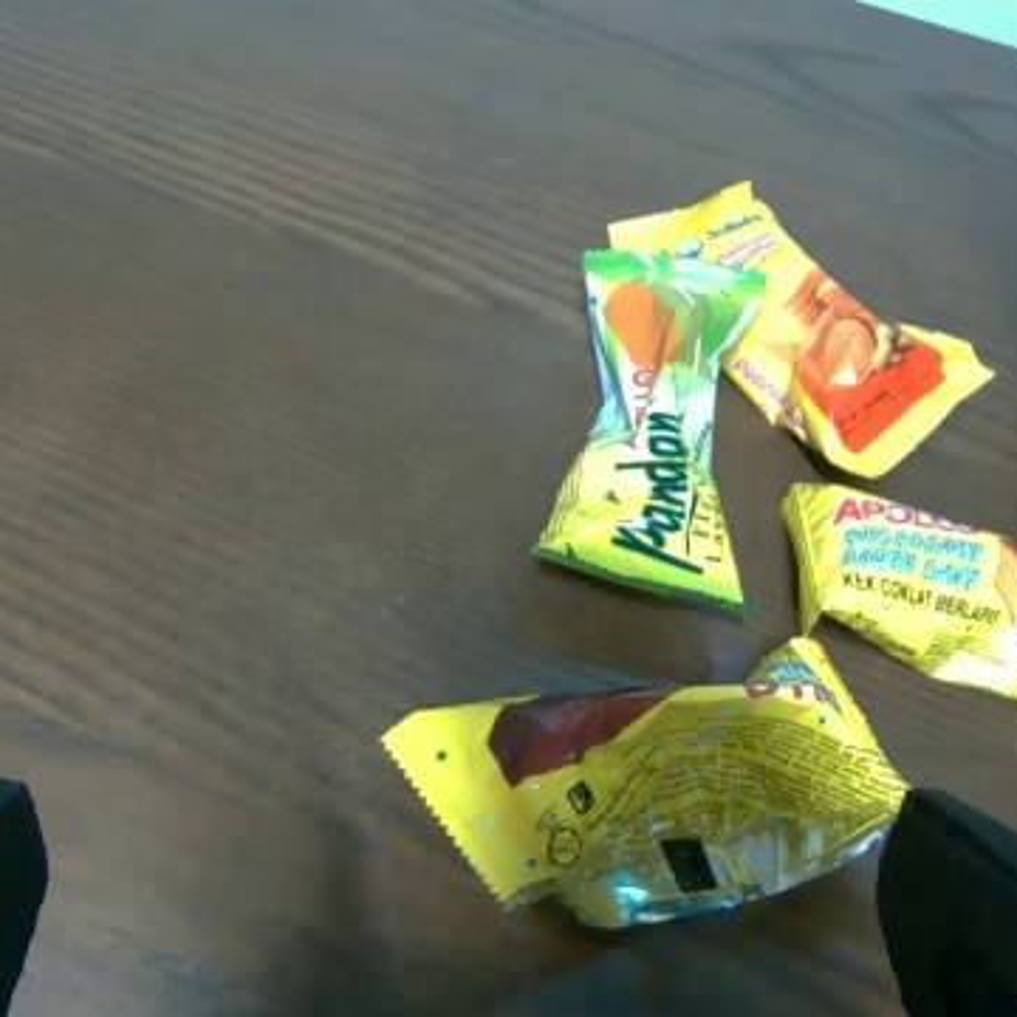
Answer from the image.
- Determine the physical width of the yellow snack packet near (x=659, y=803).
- Close to 0.05 m.
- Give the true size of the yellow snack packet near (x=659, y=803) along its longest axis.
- around 0.09 m
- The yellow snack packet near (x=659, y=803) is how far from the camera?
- I'd estimate 0.18 m.
